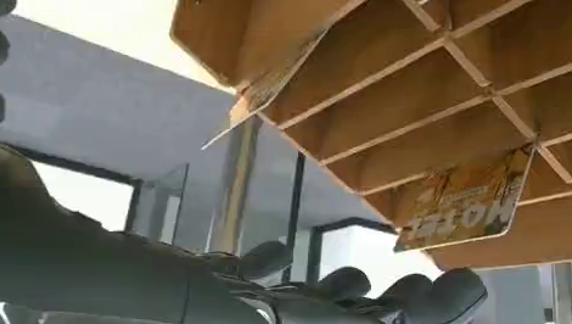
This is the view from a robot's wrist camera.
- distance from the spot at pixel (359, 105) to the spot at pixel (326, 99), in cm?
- Approx. 2.9 centimetres
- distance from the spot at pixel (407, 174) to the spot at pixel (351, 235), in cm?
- Approx. 332.4 centimetres
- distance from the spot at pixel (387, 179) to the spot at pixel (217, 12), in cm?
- Approx. 10.7 centimetres
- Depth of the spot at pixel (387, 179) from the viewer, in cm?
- Approx. 23.9 centimetres
